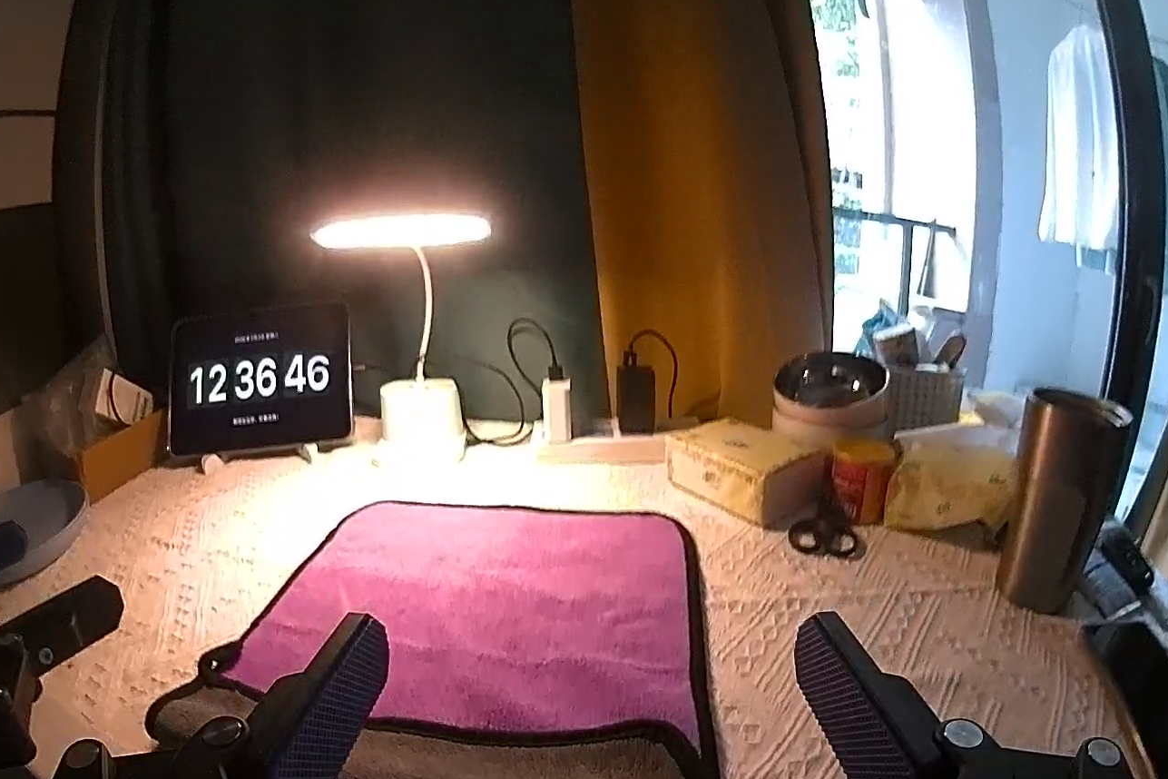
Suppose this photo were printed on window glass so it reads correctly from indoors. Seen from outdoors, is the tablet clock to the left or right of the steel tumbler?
right
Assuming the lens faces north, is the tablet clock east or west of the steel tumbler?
west
